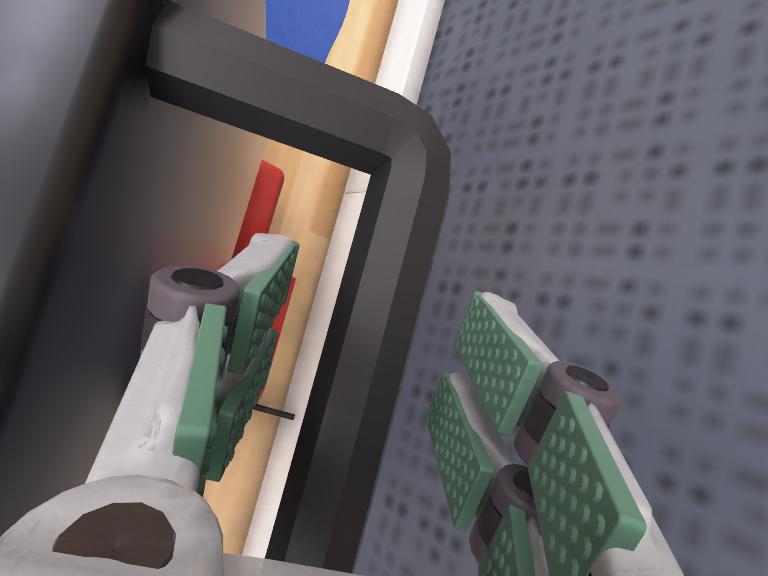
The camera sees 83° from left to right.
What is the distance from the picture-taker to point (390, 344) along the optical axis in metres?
0.110

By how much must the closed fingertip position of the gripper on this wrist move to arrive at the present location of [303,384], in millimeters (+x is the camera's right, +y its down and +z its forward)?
(-105, 111, 472)

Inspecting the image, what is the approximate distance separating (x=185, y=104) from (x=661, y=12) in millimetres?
495

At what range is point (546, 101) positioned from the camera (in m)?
0.485

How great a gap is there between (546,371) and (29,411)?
0.112 meters

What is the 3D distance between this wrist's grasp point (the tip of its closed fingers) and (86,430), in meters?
0.089

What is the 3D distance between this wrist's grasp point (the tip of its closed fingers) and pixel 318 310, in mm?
500

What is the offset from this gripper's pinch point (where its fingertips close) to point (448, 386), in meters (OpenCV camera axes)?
(0.025, 0.010, 0.013)

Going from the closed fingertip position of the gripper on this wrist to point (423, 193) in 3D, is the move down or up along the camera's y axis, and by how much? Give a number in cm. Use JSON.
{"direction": "up", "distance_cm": 4.6}

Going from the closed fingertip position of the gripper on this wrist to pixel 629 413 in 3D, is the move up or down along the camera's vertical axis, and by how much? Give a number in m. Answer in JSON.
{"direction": "down", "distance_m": 0.079}

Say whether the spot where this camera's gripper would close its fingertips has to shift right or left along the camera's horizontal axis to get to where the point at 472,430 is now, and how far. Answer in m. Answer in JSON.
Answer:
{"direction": "right", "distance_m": 0.029}

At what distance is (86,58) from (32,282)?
4.6 centimetres

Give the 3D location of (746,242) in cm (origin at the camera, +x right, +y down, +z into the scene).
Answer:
(27.2, -3.4, 32.8)

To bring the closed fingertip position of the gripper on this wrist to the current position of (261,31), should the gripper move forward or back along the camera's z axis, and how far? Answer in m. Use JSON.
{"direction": "forward", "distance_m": 0.092}

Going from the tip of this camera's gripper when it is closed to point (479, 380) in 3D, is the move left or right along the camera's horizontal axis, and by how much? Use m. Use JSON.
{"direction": "right", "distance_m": 0.031}

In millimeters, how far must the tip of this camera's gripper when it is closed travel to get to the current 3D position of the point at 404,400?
402

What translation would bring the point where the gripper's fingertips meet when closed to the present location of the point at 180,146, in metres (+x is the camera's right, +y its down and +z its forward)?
(-0.062, -0.068, 0.016)

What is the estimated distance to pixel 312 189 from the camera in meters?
0.617

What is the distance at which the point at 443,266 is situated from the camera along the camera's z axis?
52.5cm

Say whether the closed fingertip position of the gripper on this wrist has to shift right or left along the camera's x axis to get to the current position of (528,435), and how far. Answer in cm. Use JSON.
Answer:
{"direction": "right", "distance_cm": 3.6}
